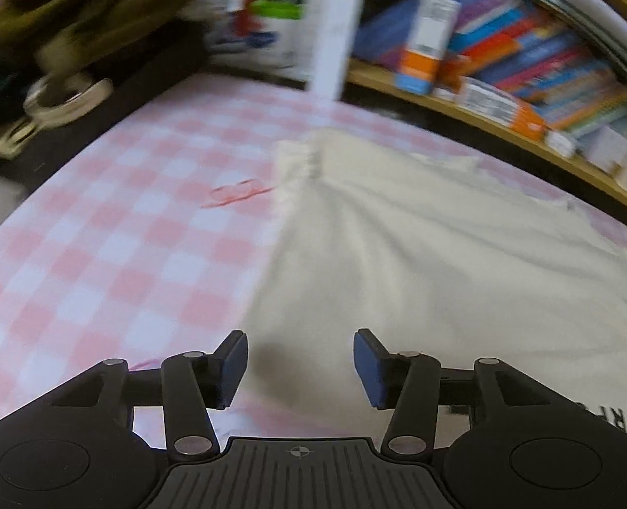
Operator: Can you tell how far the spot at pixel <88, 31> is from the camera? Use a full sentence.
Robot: Judging by eye, the spot at pixel <88, 31> is 9.9 in from the camera.
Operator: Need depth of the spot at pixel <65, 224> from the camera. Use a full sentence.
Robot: Seen from the camera, the spot at pixel <65, 224> lies at a depth of 9.1 in.
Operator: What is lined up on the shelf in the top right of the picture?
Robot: It is a row of colourful books or similar thin, book-like items.
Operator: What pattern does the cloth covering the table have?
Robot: It has a pink and white checked pattern.
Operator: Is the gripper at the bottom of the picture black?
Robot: Yes, the gripper is black.
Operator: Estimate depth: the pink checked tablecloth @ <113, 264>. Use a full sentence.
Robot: The distance from the camera to the pink checked tablecloth @ <113, 264> is 8.6 in.
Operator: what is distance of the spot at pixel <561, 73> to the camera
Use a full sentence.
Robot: The spot at pixel <561, 73> appears at a camera distance of 16.6 in.
